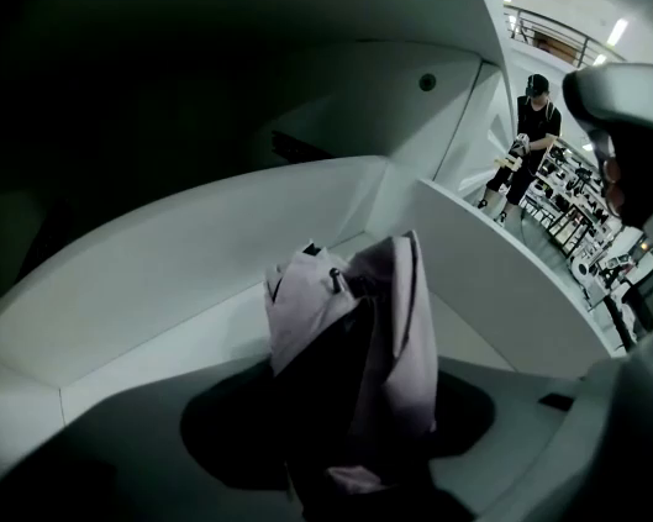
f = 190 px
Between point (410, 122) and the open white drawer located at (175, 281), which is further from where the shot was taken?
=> point (410, 122)
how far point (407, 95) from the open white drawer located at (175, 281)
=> 223 millimeters
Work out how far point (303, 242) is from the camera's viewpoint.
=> 145 millimeters
